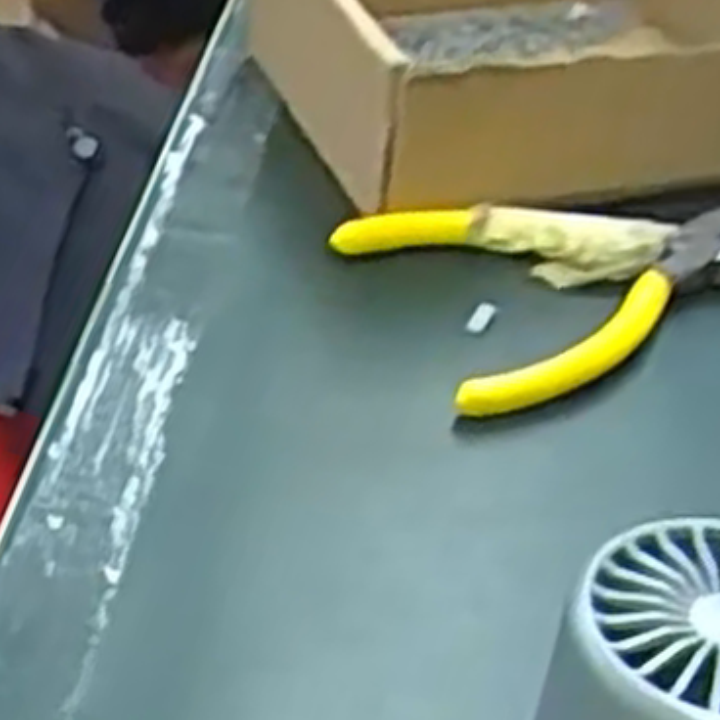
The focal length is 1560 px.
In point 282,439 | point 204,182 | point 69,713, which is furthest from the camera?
point 204,182

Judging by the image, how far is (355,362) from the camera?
17.11 inches

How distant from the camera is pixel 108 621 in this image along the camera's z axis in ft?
1.135

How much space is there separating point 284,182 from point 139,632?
21.0 cm

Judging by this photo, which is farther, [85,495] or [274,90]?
[274,90]

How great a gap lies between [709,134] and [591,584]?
0.806 ft

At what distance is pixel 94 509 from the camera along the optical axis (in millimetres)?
374

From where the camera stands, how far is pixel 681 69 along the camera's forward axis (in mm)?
484

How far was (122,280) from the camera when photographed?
459 mm

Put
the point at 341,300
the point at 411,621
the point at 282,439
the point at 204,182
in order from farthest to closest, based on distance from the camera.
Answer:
the point at 204,182, the point at 341,300, the point at 282,439, the point at 411,621

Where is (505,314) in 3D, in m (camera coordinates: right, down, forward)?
(0.041, -0.013, 0.457)

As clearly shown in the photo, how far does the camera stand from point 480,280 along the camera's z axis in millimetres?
474

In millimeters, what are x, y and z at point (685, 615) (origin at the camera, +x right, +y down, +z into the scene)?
(58, 46, 286)

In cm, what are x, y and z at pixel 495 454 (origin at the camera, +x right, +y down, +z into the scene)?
(3.5, 2.5, 40.7)

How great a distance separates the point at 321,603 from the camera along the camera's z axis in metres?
0.359

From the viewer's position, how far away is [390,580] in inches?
14.45

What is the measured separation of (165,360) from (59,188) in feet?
1.377

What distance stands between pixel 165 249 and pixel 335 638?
0.168 m

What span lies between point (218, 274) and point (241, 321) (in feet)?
0.092

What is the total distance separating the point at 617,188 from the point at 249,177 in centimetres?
11.7

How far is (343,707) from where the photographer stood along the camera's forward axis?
0.334 metres

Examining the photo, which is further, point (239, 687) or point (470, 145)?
point (470, 145)

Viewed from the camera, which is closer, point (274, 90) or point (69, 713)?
point (69, 713)
